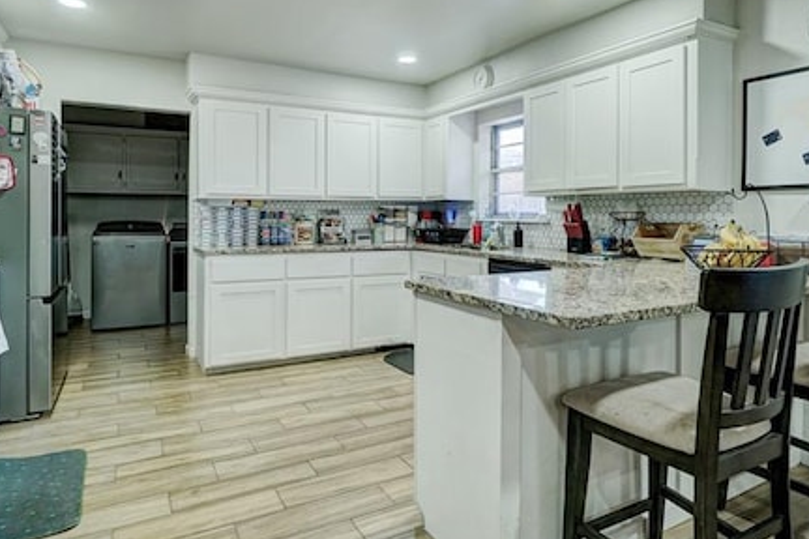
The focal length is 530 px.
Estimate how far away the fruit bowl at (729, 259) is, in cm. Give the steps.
Opposite edges: (685, 257), (775, 259)
Actual size: about 32.3 cm
Size in pixels = sqrt((775 - 685)^2 + (259 - 257)^2) = 90 px
Distance = focal length * actual size / size in pixels = 530 * 32.3 / 90 = 190.2 cm
